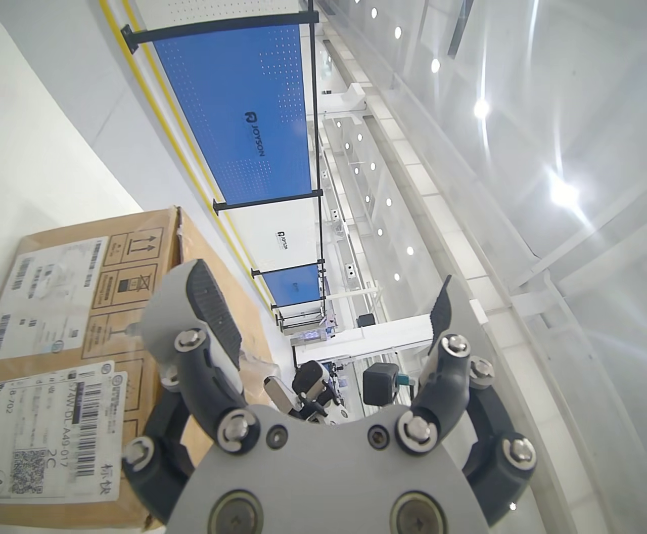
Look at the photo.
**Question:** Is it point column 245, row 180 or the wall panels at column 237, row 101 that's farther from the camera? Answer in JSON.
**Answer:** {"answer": "point column 245, row 180"}

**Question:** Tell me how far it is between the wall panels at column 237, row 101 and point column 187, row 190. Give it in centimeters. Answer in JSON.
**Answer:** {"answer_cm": 79.5}

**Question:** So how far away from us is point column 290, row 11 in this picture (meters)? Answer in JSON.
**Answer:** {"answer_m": 1.391}

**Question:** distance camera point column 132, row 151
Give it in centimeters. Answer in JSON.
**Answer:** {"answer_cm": 128.0}

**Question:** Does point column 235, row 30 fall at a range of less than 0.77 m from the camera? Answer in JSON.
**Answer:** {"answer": false}

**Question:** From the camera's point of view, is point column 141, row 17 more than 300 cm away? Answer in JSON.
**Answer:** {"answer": false}

